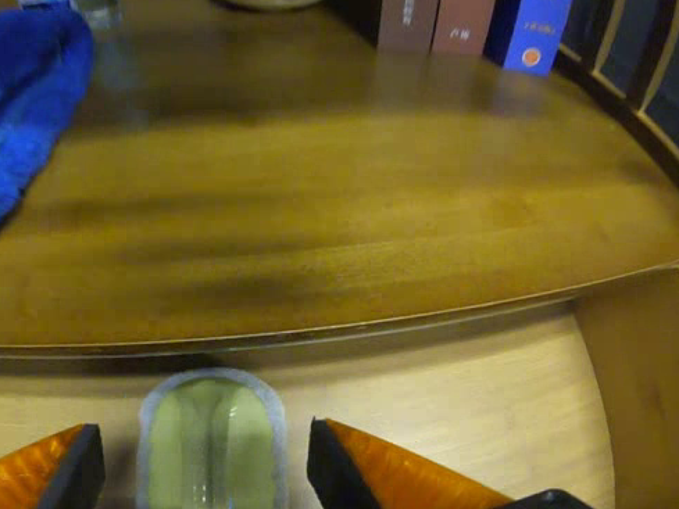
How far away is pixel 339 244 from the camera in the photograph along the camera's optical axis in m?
0.156

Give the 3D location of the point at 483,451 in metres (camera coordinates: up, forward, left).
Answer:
(-0.129, 0.237, -0.094)

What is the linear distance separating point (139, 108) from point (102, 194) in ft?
0.224

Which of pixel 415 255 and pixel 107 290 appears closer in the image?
pixel 107 290

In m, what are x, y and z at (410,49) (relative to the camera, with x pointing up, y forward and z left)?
(0.144, 0.258, -0.053)

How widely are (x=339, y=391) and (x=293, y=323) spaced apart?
0.424 feet

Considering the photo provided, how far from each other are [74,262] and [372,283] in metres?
0.101

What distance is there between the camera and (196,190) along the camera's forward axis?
164 mm

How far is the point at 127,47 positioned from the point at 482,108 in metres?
0.219

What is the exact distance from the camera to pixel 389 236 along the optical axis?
0.162 metres

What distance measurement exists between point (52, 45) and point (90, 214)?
0.111m

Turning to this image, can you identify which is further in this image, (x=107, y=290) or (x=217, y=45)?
(x=217, y=45)

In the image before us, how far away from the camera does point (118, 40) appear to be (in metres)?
0.245

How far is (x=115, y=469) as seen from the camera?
0.195m

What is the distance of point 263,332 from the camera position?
0.131 meters

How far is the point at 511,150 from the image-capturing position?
20.8cm

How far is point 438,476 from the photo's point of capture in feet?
0.342

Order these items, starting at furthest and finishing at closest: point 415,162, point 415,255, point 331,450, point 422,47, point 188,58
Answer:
1. point 422,47
2. point 188,58
3. point 415,162
4. point 415,255
5. point 331,450

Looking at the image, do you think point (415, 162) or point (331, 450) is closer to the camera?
point (331, 450)

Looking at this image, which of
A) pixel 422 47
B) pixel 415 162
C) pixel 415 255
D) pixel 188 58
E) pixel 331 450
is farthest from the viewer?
pixel 422 47

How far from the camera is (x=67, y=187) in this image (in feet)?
0.514

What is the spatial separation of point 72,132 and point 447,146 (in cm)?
17.6

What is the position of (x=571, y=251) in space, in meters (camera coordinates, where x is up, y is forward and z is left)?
(0.001, 0.170, -0.097)
